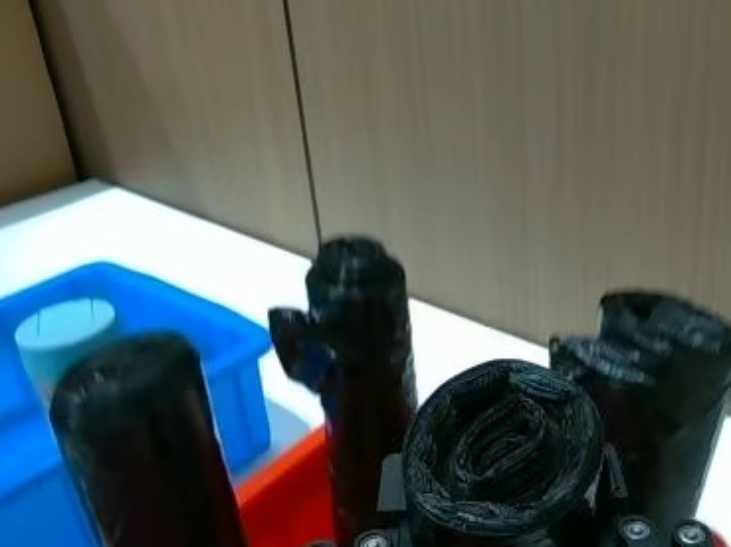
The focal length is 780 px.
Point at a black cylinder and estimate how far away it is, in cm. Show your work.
Position in the image: (506, 448)
Endpoints: (408, 507), (596, 500)
Size in the image = √((596 − 408)² + (507 − 500)²) = 188 px
Physical size ≈ 3.3 cm
Distance = focal length × physical size / size in the image = 780 × 3.3 / 188 = 13.7 cm
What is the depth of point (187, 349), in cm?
23.4
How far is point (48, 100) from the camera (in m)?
0.844
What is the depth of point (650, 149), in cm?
43.0
